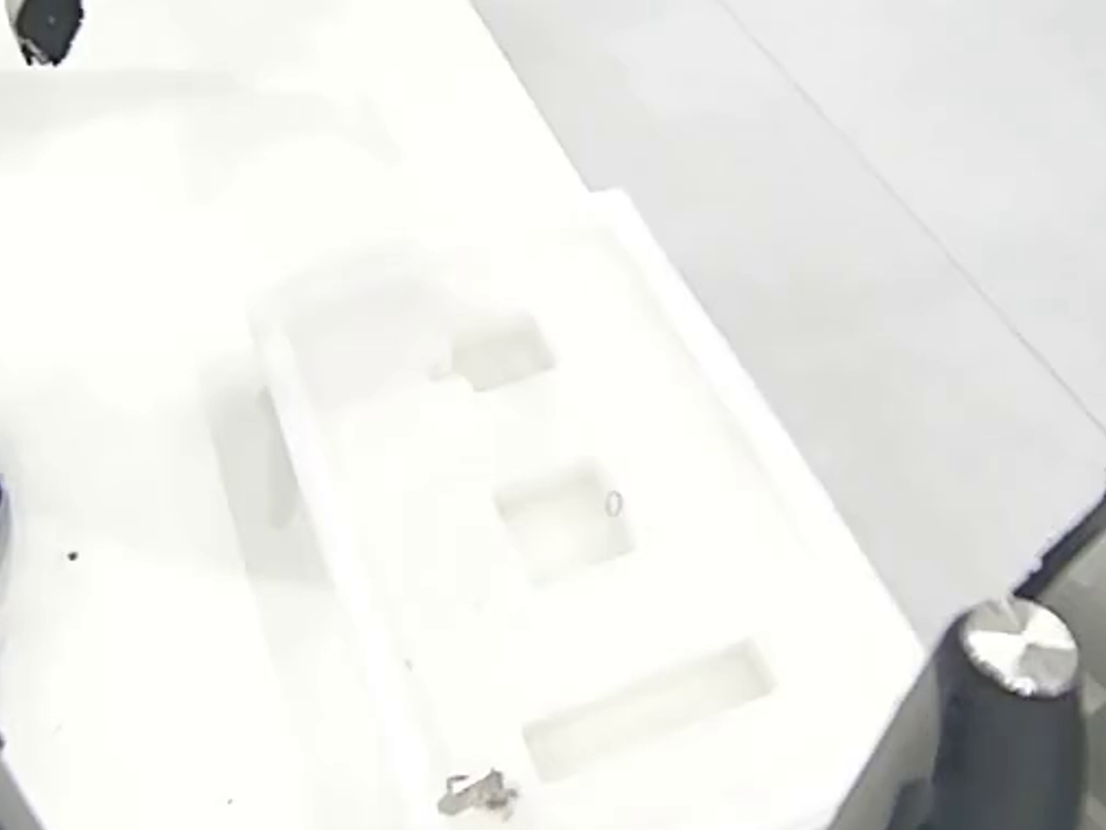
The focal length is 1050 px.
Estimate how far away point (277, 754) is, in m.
0.414
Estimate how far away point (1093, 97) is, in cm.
155.2
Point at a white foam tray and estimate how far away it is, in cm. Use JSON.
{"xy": [598, 590], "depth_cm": 42.0}
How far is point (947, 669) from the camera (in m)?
0.079
